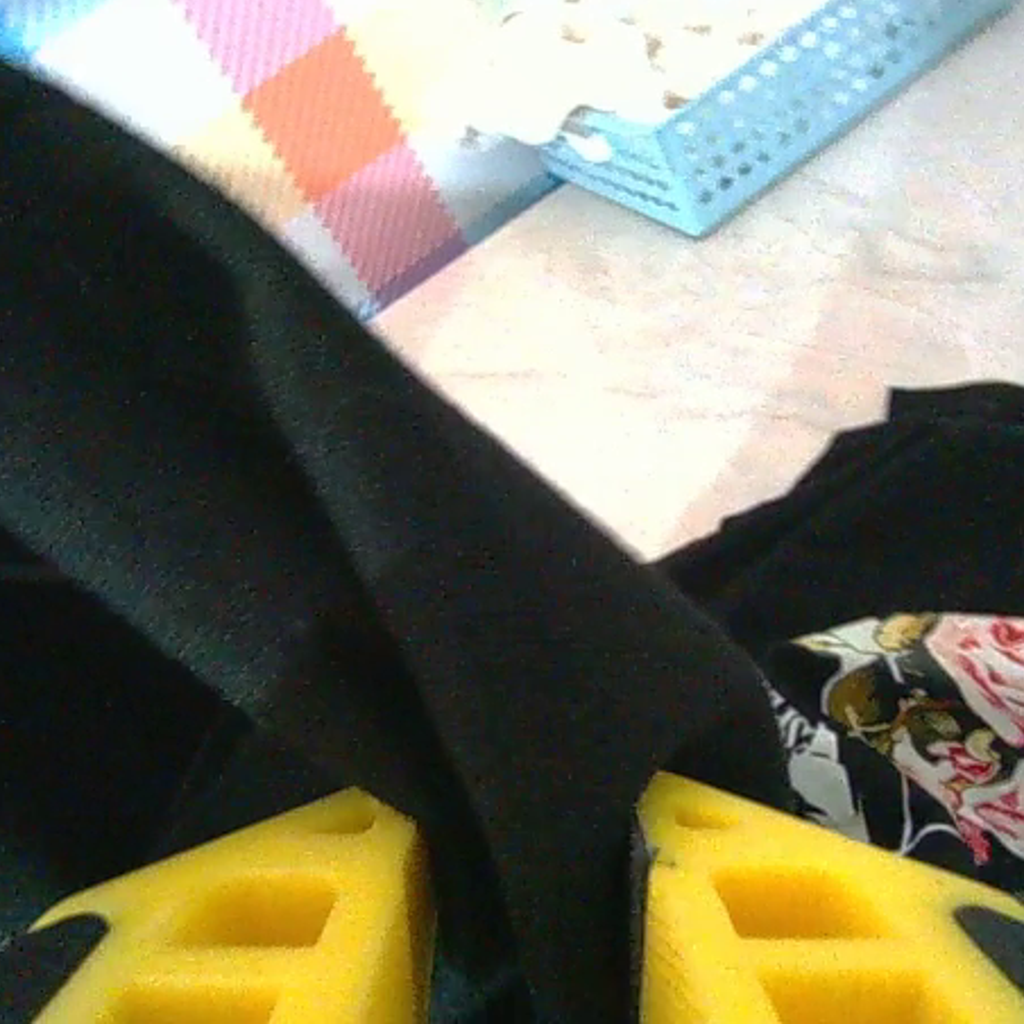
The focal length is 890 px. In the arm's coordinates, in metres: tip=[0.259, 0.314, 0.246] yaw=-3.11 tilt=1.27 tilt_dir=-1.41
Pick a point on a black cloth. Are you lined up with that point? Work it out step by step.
Black cloth: pixel (137, 515)
Spot straight below the gripper: (524, 819)
Error right in the picture ≈ -0.012 m
Error up in the picture ≈ 0.005 m
Picture right, in the arm's axes = (cos(yaw), sin(yaw)) = (cos(-3.11), sin(-3.11)) = (-1.000, -0.032)
Picture up, in the arm's axes = (-sin(yaw), cos(yaw)) = (0.032, -1.000)
Move = error right · picture right + error up · picture up = -0.012 · (-1.000, -0.032) + 0.005 · (0.032, -1.000) = (0.012, -0.005) m
Target = tip + move = (0.259, 0.314) + (0.012, -0.005) = (0.271, 0.309) m
Length of the move = √(0.012² + (-0.005)²) = 0.013 m
Lined up (within 0.02 m)? 0.013 < 0.02, so yes
